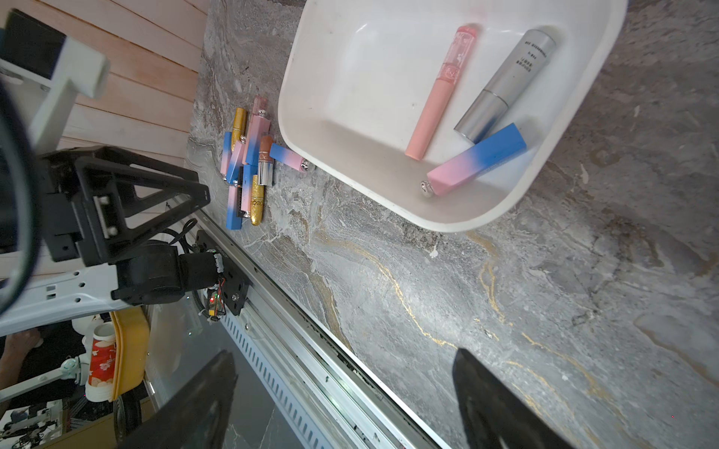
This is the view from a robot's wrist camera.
Prompt: The white storage box seen at (370, 78) sideways from the fingers: how far? No need to be exact.
Response: right by 1 inch

Prompt: gripper cam: up or down to line up with the white storage box seen at (370, 78)?
Response: up

Prompt: How far must you still advance to be level with the white storage box seen at (370, 78)? No need to be exact.
Response: 10 inches

